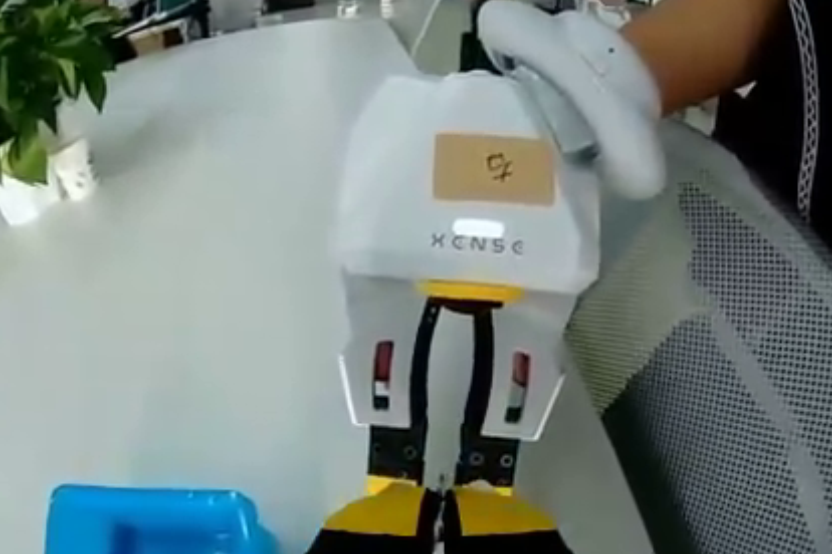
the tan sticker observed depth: 87 millimetres
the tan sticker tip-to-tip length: 25 millimetres
